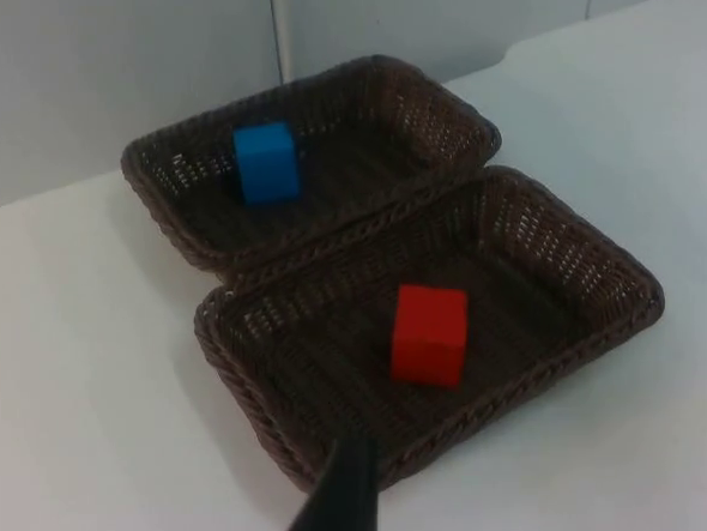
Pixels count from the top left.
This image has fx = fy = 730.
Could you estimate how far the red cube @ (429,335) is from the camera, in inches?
Around 19.3 inches
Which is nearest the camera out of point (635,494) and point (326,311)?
Point (635,494)
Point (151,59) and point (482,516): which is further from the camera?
Point (151,59)
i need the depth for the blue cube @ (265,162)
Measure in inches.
Around 24.8 inches
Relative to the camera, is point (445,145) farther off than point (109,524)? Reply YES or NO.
YES
